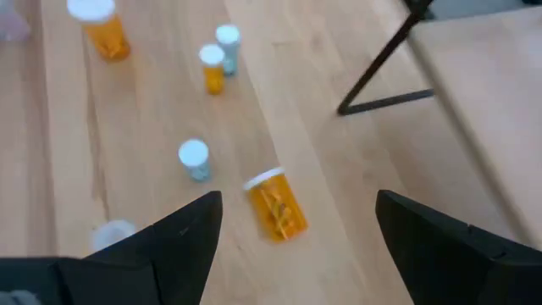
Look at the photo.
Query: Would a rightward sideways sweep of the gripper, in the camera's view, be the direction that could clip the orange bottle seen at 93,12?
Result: no
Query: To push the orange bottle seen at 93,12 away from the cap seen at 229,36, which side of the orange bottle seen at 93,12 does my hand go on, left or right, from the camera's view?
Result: right
